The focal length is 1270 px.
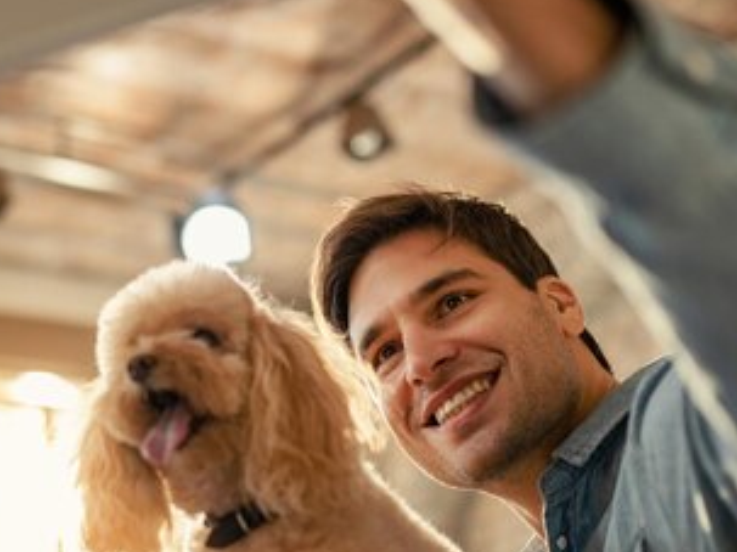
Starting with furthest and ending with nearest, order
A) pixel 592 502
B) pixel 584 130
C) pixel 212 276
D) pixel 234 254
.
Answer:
1. pixel 234 254
2. pixel 212 276
3. pixel 592 502
4. pixel 584 130

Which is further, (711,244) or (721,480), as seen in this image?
(721,480)

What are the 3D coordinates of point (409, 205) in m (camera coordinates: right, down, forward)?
(0.05, -0.09, 1.62)

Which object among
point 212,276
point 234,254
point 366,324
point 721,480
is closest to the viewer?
point 721,480

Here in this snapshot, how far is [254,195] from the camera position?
207 inches

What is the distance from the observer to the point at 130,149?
4791 mm

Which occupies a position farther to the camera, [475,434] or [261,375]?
[261,375]

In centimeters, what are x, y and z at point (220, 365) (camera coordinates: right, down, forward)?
(-21, 13, 180)

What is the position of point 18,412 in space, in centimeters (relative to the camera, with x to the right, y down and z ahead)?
(-153, 60, 545)

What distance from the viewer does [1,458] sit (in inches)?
211

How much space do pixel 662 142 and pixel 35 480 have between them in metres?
5.10

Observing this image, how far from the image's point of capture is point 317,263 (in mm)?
1769

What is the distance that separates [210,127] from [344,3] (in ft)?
2.80

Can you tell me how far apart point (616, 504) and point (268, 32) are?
129 inches

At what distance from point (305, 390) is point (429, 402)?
0.36 metres

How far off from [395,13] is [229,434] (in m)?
2.74

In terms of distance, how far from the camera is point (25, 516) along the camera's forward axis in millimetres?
5223

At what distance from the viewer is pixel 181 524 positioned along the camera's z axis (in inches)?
71.1

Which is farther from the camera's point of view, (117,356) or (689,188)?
(117,356)

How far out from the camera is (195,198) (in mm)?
5008

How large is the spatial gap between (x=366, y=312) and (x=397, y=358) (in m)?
0.08

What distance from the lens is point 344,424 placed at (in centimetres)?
179

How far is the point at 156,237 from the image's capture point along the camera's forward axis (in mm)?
5567
